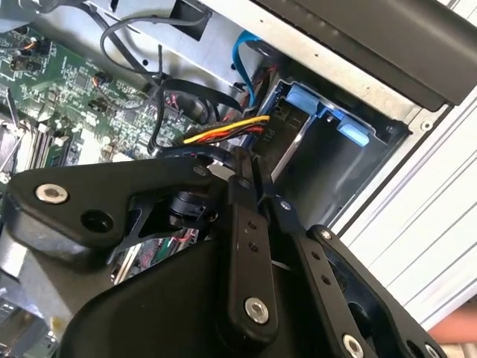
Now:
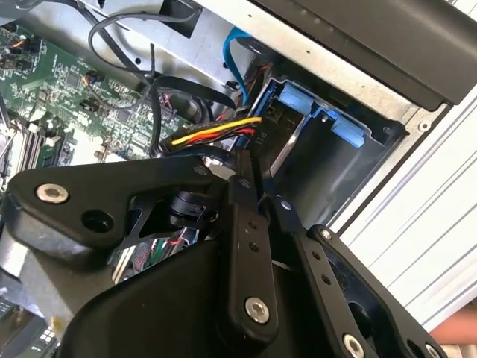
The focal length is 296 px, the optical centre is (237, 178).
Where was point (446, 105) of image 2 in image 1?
[447, 106]
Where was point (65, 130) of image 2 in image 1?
[73, 130]
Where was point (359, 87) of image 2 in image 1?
[364, 89]
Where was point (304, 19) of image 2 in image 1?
[310, 22]
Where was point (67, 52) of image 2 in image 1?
[76, 54]
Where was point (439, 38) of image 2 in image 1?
[440, 42]
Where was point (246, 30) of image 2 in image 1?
[256, 33]
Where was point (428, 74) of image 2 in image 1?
[430, 77]
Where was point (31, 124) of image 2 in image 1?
[41, 124]
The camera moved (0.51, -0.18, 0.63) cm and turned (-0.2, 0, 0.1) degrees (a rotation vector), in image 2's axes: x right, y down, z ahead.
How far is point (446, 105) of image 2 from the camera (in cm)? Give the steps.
In image 1: (447, 106)
Lens distortion: small
Without the rotation = (447, 106) rotated by (0.2, 0, -0.1) degrees = (447, 105)
Disparity in x = 447 - 446 = 1 px, too small to triangulate
Depth by eye ~ 12.6 cm
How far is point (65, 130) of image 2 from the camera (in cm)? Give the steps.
In image 1: (73, 130)
Lens distortion: small
Without the rotation = (73, 130) rotated by (0.2, 0, -0.1) degrees = (73, 129)
Disparity in x = 73 - 65 = 8 px, too small to triangulate
Depth by eye ~ 31.1 cm
